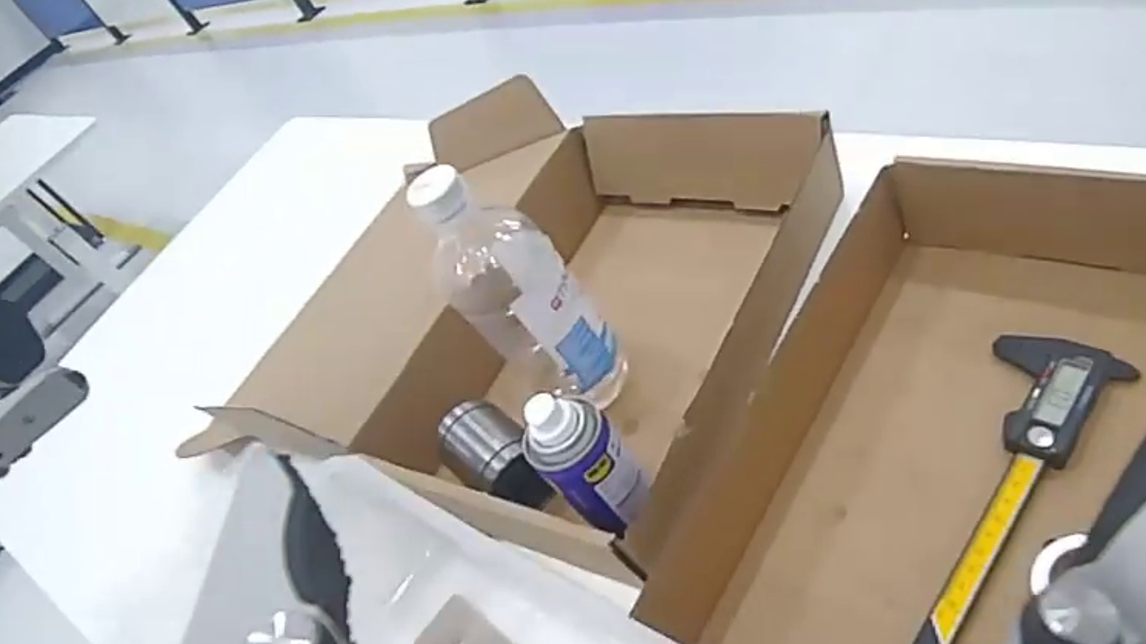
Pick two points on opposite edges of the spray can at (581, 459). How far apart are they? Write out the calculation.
Physical span ≈ 4.1 cm
Edges: (554, 486), (614, 429)
Apparent span = sqrt((614 - 554)^2 + (486 - 429)^2) = 83 px
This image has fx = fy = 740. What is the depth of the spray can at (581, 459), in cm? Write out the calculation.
Distance from the camera = focal length * physical span / apparent span = 740 * 4.1 / 83 = 36.6 cm
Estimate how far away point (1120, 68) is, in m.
1.614
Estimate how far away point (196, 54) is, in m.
4.242
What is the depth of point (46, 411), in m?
0.335
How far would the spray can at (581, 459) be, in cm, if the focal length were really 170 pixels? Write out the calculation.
Distance from the camera = focal length * physical span / apparent span = 170 * 4.1 / 83 = 8.4 cm
